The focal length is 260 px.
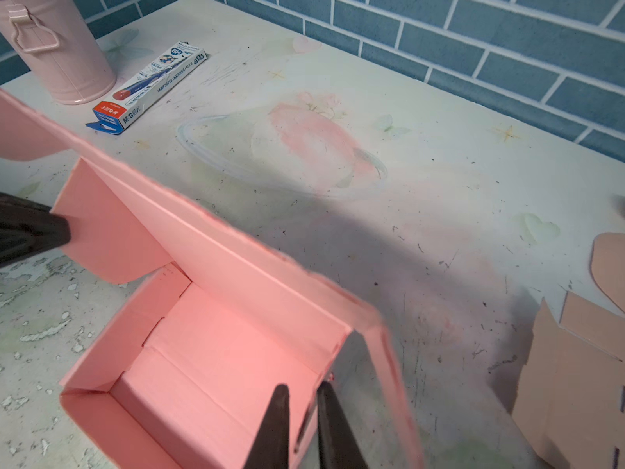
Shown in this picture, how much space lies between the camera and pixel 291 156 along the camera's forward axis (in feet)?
1.083

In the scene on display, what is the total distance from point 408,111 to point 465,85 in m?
0.116

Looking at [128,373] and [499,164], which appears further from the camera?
[499,164]

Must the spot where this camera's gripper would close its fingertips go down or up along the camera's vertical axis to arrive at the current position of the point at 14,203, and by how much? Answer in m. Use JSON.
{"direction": "up", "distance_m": 0.067}

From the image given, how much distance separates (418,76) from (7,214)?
513 millimetres

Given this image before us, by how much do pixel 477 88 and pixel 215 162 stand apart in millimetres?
391

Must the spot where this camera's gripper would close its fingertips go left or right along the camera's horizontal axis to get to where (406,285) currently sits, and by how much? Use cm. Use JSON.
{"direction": "right", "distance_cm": 9.3}

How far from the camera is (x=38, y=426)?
182mm

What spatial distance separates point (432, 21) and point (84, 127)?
50.1 centimetres

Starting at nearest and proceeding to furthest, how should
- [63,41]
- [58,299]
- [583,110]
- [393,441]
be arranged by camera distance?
1. [393,441]
2. [58,299]
3. [63,41]
4. [583,110]

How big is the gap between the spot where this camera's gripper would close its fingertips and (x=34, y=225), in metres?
0.134

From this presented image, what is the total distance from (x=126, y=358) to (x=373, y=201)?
0.267 metres

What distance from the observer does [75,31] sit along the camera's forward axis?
335 millimetres

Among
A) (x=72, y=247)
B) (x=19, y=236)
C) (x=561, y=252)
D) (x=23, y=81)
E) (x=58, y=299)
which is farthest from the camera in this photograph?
(x=23, y=81)

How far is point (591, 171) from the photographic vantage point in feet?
1.083

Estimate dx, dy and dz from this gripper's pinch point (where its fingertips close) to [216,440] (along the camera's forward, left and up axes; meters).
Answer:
(0.089, 0.063, -0.085)

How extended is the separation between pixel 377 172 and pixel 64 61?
42.4 centimetres

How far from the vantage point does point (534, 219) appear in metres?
0.293

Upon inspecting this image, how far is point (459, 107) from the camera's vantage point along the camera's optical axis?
0.385 meters

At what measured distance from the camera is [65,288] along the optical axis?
23.5cm

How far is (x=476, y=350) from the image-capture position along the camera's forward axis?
222mm

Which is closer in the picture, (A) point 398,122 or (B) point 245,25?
(A) point 398,122

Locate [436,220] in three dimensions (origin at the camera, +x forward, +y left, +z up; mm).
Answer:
(287, -131, 13)

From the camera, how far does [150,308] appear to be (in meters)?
0.203

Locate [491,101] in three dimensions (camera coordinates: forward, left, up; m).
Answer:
(0.412, -0.263, 0.183)

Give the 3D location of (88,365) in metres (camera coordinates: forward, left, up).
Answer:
(0.173, 0.157, -0.086)

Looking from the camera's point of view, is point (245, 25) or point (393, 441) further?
point (245, 25)
